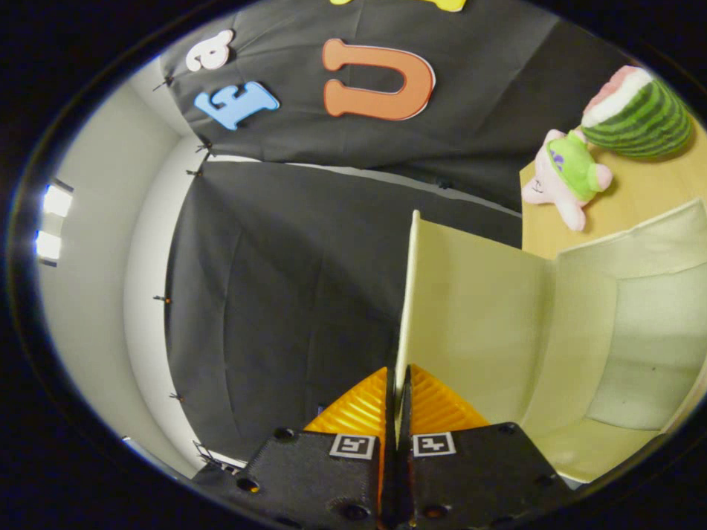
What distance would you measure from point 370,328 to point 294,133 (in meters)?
0.832

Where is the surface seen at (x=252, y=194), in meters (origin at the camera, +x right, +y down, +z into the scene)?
(-0.444, -0.339, 0.917)

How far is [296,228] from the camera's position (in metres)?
0.875

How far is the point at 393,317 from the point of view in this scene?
0.815 metres

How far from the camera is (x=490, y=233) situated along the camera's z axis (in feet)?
2.518

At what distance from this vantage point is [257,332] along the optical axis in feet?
2.658

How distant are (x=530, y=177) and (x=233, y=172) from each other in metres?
1.167

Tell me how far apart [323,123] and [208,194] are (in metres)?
0.706

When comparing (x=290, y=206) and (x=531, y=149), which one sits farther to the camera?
(x=290, y=206)

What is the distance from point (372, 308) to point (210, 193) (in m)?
0.970

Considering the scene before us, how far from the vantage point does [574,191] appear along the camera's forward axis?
9.69 inches

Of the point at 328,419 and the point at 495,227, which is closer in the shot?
the point at 328,419

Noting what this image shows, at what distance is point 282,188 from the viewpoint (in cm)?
89.3

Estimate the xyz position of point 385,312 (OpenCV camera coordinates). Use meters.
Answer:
(0.109, 0.192, 0.823)

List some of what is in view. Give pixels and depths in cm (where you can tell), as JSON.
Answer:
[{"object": "plain white room wall", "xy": [92, 294]}, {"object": "watermelon-slice plush", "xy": [639, 109]}, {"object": "green outfit", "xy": [569, 176], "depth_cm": 23.7}, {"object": "pale cream storage box", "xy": [627, 325]}, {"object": "light wooden tabletop", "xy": [664, 183]}]

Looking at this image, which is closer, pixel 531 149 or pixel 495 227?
pixel 531 149

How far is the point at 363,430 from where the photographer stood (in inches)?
2.86

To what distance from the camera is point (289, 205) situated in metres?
0.879
